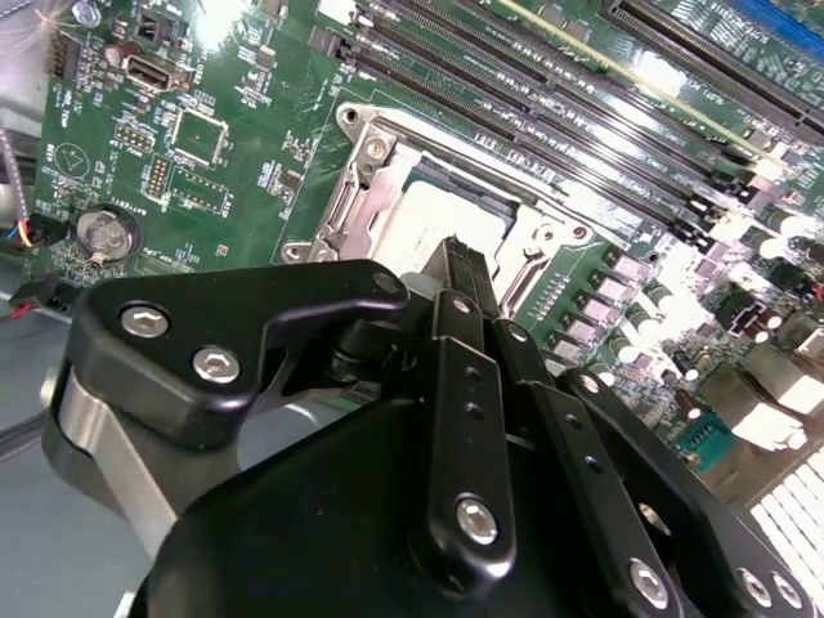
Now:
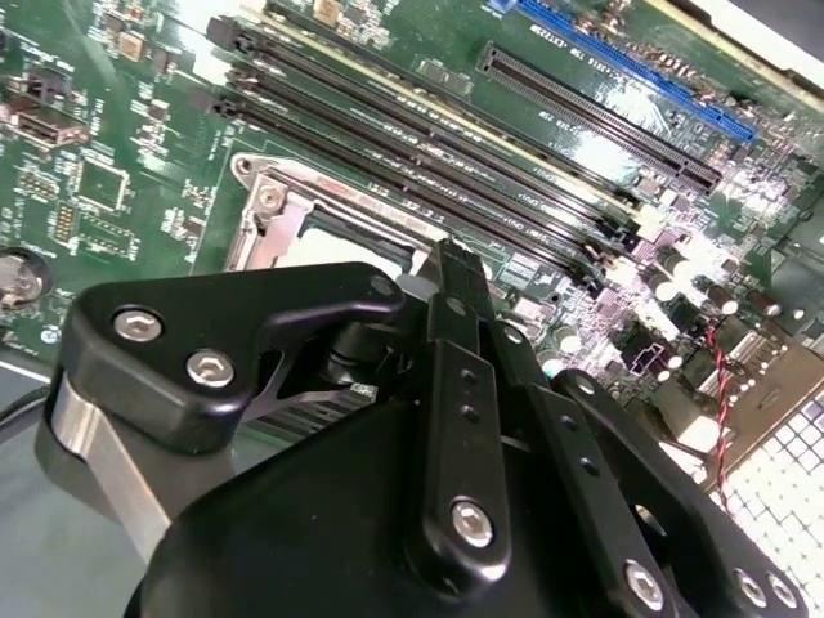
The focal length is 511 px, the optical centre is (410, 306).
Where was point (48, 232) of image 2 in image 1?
[140, 187]
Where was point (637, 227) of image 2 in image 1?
[751, 178]
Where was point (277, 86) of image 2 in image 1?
[392, 31]
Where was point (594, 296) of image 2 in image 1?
[703, 252]
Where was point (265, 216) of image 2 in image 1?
[368, 169]
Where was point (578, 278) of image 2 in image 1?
[683, 235]
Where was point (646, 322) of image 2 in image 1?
[743, 283]
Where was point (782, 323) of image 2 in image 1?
out of view
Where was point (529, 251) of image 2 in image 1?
[634, 207]
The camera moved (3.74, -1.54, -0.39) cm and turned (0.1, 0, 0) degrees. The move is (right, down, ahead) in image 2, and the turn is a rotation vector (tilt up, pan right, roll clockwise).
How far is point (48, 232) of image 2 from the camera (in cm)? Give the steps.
Match in image 1: (140, 187)
Lens distortion: small
Corrected for the turn = (140, 187) rotated by (-0.1, 0, 0) degrees = (140, 188)
Parallax in x = 140 - 48 = 92 px
Pixels from centre = 140 - 410 = -270 px
Depth = (focal length * move right - pixels from centre * move ahead) / parallax = (511 * 3.74 - (-270) * (-0.39)) / 92 = (1911.14 - 105.3) / 92 = 1805.84 / 92 = 19.6 cm
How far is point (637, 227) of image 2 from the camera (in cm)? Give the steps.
Match in image 1: (751, 178)
Lens distortion: small
Corrected for the turn = (751, 178) rotated by (-0.1, 0, 0) degrees = (751, 179)
Parallax in x = 751 - 637 = 114 px
Pixels from centre = 751 - 410 = 341 px
Depth = (focal length * move right - pixels from centre * move ahead) / parallax = (511 * 3.74 - 341 * (-0.39)) / 114 = (1911.14 - (-132.99)) / 114 = 2044.13 / 114 = 17.9 cm
